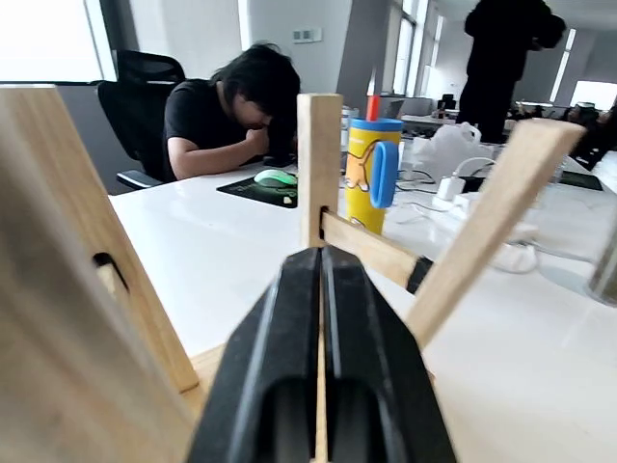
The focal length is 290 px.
What's the camera depth reading for point (x=164, y=223), in centimeters? Digits only. Answer: 57.0
What's the camera depth reading for point (x=351, y=271), in centimeters? Digits only. Answer: 7.5
What's the camera depth reading for point (x=281, y=206), in centimeters? Digits only. Answer: 68.8
